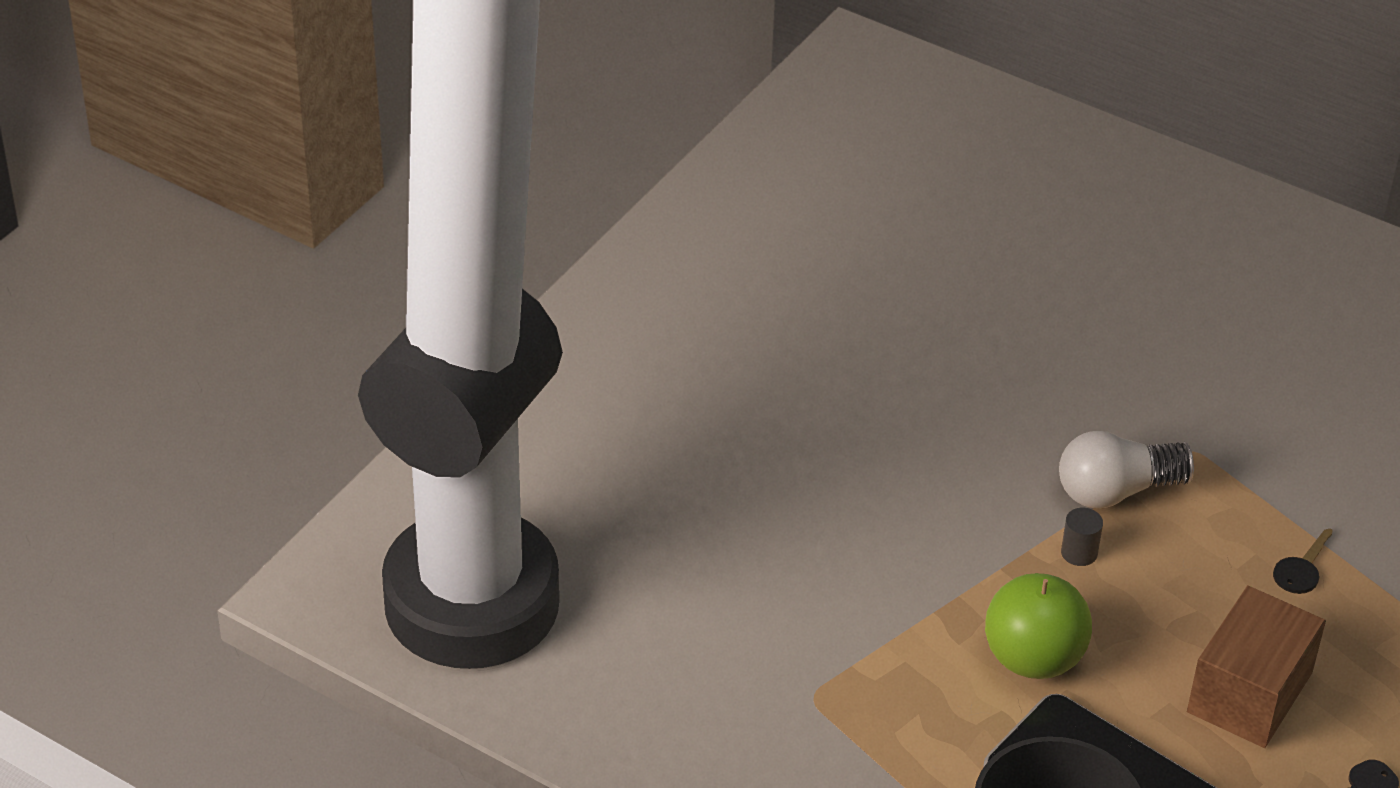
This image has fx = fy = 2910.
The camera is separated from the cylinder at (x=1081, y=536) by 5.5 ft.
From the lens, the key at (x=1300, y=568) is about 5.6 ft away.
The depth at the block at (x=1255, y=666) is 5.2 ft.
The real-world distance between the key at (x=1300, y=568) and the bulb at (x=1120, y=467) is approximately 0.4 ft.
Measured from the camera, the bulb at (x=1120, y=467) is 5.6 ft away.
When the surface at (x=401, y=319) and the surface at (x=1148, y=773) are compared by camera distance, the farther is the surface at (x=401, y=319).
The distance separating the cylinder at (x=1081, y=536) and the block at (x=1255, y=666) is roughly 0.5 ft.
The segment joining the surface at (x=54, y=779) and the surface at (x=401, y=319) has a length of 5.7 ft.
